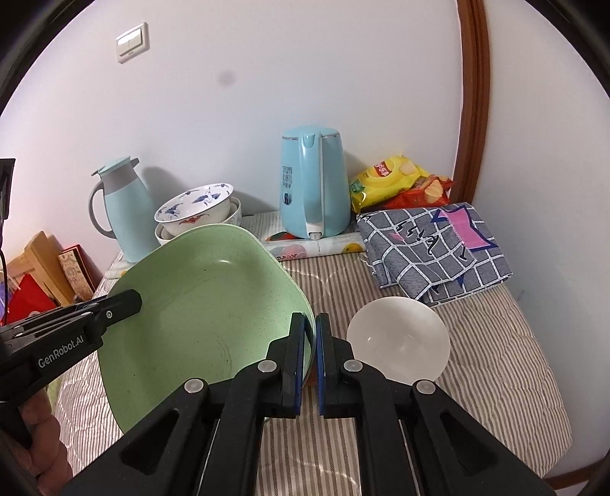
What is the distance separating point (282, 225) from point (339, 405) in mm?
481

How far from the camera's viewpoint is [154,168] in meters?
0.46

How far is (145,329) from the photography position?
0.454 ft

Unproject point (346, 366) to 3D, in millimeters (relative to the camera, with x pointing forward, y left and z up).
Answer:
(76, -13, -37)

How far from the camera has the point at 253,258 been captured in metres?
0.15

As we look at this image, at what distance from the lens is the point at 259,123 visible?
17.61 inches

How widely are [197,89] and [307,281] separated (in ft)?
1.56

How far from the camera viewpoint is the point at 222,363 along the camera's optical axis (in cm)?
13.1

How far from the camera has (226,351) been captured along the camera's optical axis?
0.13m

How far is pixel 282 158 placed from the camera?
16.13 inches

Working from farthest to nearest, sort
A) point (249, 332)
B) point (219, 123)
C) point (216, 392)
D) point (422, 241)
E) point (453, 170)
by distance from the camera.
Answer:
point (453, 170) > point (219, 123) > point (422, 241) > point (249, 332) > point (216, 392)

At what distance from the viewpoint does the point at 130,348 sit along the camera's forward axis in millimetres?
127

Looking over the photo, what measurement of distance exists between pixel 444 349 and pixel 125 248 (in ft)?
2.12

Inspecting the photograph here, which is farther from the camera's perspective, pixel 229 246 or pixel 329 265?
pixel 329 265

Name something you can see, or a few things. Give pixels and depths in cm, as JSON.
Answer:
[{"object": "white bowl", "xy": [398, 343], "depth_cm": 29.0}, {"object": "blue kettle", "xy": [312, 183], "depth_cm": 33.7}, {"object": "folded checked cloth", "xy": [431, 248], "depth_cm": 37.0}, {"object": "large green plate", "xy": [206, 313], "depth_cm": 14.9}]

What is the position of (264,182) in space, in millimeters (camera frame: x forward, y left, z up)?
(537, 111, 187)

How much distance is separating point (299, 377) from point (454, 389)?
277mm

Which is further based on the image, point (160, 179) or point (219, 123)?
point (160, 179)
